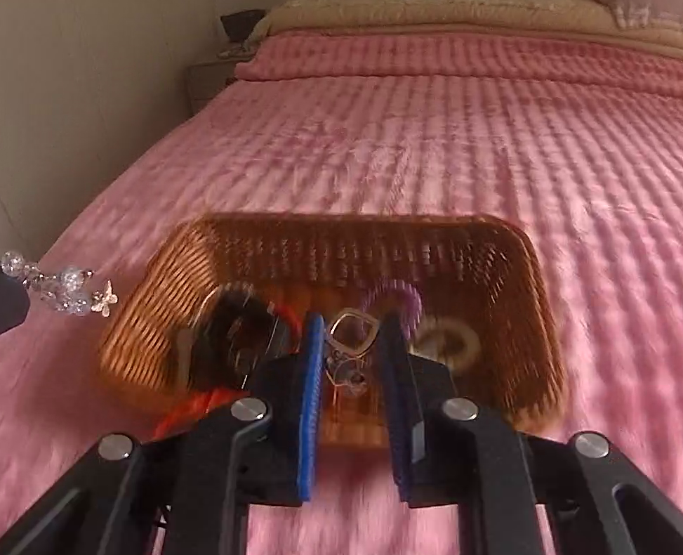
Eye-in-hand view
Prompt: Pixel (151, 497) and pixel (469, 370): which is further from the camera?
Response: pixel (469, 370)

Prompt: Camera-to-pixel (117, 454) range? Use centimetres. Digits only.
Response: 6.9

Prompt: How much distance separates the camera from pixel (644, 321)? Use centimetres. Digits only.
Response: 29.7

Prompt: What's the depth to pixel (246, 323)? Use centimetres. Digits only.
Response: 29.1

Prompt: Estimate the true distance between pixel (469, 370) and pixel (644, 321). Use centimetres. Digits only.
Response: 17.0

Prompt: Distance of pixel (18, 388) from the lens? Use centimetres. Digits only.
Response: 30.6

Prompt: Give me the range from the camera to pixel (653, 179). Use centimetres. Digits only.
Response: 44.8

